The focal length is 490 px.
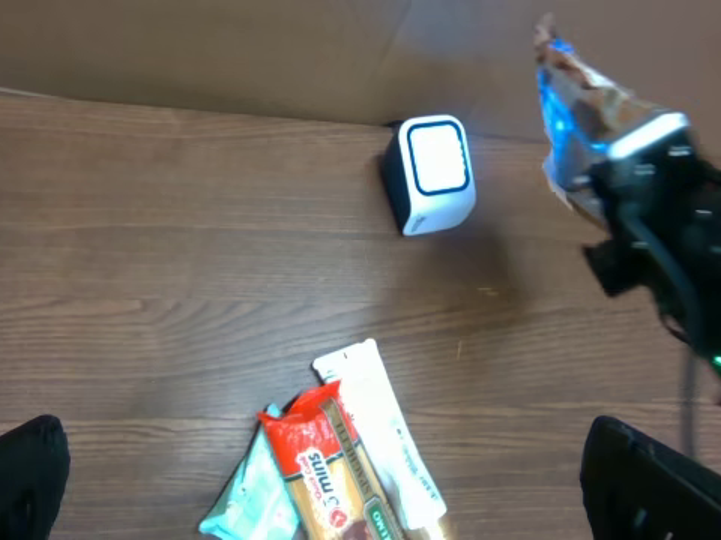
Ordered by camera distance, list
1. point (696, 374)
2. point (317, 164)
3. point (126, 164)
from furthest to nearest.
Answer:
point (696, 374) → point (317, 164) → point (126, 164)

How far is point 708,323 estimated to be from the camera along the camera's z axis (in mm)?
310

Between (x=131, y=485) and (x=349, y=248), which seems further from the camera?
(x=349, y=248)

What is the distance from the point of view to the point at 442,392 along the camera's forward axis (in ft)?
1.858

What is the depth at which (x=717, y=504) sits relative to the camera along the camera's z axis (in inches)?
2.71

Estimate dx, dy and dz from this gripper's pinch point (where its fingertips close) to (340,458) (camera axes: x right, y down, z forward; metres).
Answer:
(-0.011, 0.145, 0.366)

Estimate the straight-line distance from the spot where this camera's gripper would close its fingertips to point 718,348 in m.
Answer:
0.303

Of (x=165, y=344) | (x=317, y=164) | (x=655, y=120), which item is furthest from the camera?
(x=317, y=164)

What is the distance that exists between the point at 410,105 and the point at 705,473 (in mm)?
625

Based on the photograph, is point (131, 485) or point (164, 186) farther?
point (164, 186)

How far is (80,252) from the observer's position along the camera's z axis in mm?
505

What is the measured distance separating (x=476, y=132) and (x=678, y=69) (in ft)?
0.798

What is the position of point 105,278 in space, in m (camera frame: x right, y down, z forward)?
(-0.275, 0.009, 0.504)

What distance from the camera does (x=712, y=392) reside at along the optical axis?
0.671 metres

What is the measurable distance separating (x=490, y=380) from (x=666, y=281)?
0.286 metres

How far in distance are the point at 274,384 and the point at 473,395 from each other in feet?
0.760

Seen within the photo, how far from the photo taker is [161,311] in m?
0.509

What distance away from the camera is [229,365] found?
0.509 m

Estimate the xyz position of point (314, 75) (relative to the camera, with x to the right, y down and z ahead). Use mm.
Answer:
(-56, -234, 584)

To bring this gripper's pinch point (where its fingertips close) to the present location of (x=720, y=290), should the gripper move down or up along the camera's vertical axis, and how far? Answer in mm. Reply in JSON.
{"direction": "up", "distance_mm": 22}

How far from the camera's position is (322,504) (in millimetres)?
443

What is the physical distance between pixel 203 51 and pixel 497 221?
42.6 centimetres

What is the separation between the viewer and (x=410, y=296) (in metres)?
0.598

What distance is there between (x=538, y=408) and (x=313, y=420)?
28.5 centimetres

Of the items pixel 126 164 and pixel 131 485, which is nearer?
pixel 131 485

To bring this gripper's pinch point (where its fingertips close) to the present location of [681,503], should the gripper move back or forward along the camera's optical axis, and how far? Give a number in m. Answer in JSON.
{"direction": "back", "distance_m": 0.020}

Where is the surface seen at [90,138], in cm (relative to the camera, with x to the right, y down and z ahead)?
(-32.2, -15.7, 55.4)
